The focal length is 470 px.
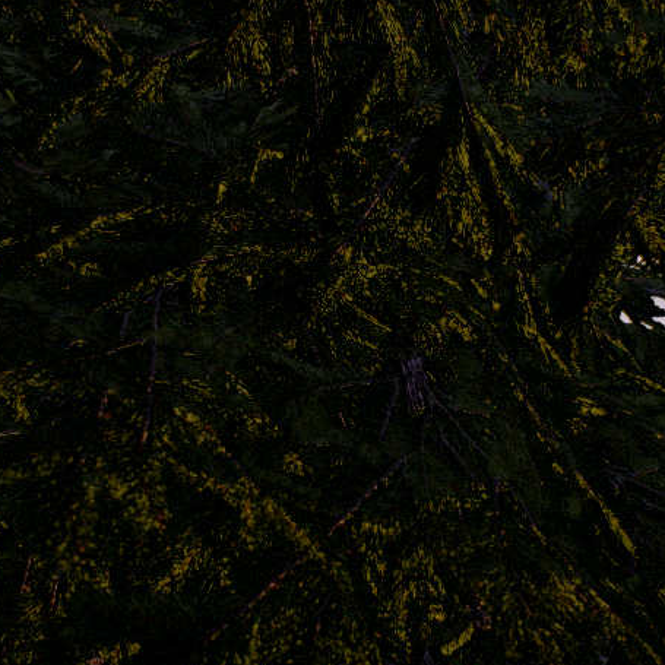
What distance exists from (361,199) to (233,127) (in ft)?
1.50

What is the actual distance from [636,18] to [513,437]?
97 centimetres

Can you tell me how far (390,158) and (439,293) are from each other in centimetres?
50

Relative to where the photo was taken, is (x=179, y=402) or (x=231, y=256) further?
(x=231, y=256)

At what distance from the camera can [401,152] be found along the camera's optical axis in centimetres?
151

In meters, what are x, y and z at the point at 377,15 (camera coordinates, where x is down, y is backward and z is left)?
(-0.57, -0.83, -0.08)

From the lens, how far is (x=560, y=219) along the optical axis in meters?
2.04

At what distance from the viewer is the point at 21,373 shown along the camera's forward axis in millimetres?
733

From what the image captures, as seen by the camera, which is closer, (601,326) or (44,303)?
(44,303)

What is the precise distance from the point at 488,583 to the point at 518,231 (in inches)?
26.8

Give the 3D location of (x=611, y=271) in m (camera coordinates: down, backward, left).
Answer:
(-0.12, -0.88, -0.56)

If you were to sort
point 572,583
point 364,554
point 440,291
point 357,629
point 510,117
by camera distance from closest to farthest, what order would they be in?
point 357,629, point 364,554, point 572,583, point 510,117, point 440,291

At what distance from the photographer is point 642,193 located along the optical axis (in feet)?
3.11

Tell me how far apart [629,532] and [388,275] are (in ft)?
3.01

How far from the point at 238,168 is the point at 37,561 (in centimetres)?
111

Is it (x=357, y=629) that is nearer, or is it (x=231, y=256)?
(x=357, y=629)

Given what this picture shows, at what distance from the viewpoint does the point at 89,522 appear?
0.54 m

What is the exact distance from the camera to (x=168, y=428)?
0.75m

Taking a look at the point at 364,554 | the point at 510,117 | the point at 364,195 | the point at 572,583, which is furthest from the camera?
the point at 364,195

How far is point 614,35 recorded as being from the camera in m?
0.90

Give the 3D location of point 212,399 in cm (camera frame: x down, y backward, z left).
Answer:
(12, -86, 21)

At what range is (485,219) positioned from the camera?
1.61 meters

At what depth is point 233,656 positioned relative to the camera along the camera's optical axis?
22.3 inches
